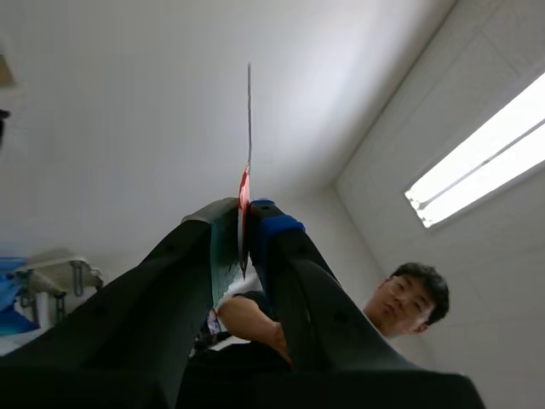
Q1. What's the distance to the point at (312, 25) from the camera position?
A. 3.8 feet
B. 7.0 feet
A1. A

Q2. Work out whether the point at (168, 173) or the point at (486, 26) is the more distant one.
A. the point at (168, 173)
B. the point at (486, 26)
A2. A

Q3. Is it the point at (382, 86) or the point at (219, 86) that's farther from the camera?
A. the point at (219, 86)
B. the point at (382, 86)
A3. B

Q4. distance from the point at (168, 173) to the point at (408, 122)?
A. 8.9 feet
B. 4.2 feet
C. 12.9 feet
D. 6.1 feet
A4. B

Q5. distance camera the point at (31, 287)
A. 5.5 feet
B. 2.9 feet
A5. A

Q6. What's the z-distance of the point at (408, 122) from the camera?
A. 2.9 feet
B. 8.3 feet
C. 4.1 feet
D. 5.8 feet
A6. D

